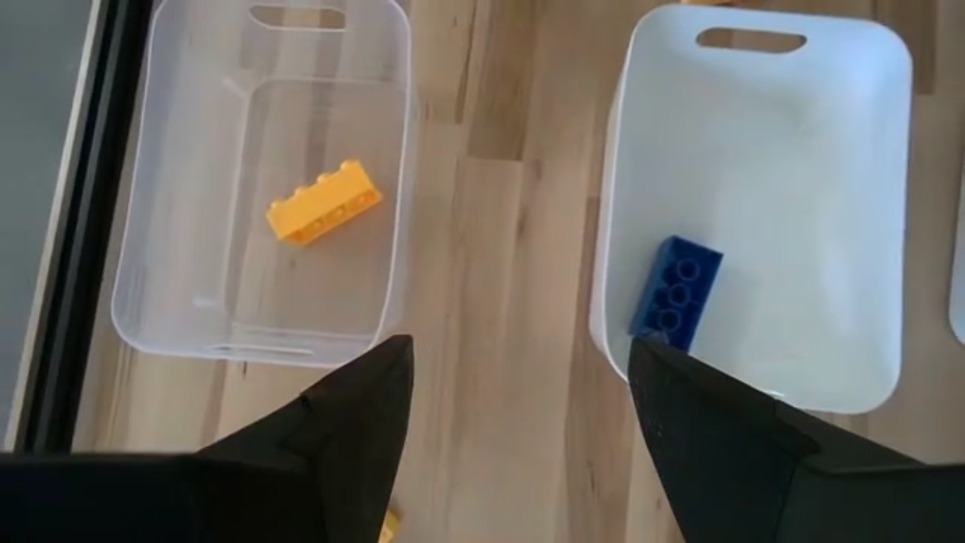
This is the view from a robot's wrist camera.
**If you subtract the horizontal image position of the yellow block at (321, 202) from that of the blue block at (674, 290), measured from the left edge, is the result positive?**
yes

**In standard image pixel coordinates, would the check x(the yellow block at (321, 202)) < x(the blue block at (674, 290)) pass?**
yes

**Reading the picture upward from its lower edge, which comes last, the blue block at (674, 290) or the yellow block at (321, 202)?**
the yellow block

